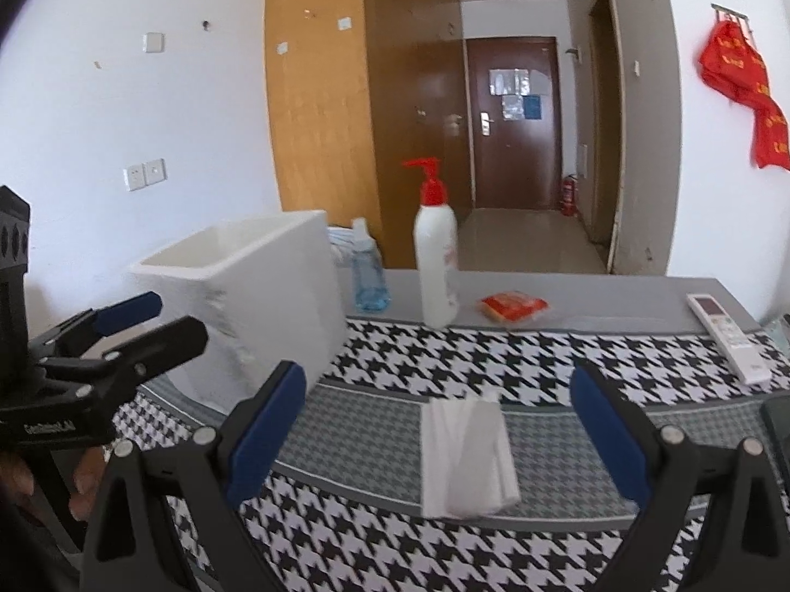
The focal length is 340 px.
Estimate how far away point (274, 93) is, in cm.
135.9
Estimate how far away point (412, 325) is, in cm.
41.7
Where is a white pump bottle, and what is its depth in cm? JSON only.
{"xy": [437, 259], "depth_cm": 36.8}
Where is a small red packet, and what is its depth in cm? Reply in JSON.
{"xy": [513, 307], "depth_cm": 39.5}
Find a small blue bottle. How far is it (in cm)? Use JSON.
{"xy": [369, 276], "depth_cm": 43.7}
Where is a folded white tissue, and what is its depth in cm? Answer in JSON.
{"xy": [467, 450], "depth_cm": 22.8}
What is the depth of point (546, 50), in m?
2.959
